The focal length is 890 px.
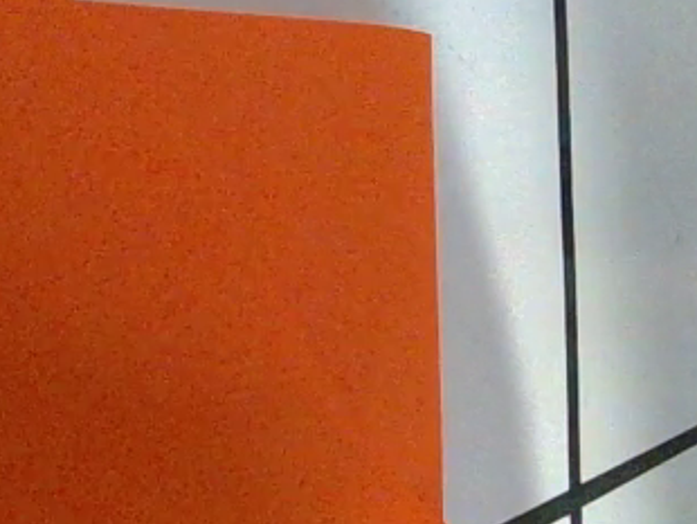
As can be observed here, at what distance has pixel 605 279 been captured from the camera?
0.515 ft

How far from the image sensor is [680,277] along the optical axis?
182 mm

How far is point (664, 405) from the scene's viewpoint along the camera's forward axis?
0.18 meters

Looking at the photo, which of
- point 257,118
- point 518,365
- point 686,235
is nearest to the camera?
point 257,118

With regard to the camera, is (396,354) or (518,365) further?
(518,365)

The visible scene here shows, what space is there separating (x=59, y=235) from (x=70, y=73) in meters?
0.01

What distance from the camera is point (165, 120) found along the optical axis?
80 millimetres

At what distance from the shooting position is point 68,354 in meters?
0.07

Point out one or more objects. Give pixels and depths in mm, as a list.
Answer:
- paper [124,277]: 76 mm

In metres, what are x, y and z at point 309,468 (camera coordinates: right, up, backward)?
(-0.004, -0.022, -0.094)

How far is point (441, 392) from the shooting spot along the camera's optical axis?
0.396ft

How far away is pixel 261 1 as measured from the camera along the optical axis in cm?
9.7

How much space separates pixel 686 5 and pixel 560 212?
0.217ft

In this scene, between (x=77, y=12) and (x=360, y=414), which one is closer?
(x=77, y=12)

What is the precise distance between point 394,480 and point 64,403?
4.6 cm

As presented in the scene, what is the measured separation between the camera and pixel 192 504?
8.1cm

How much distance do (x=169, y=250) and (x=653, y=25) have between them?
12.5cm

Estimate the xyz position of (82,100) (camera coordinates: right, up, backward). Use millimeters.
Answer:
(-22, 13, -73)
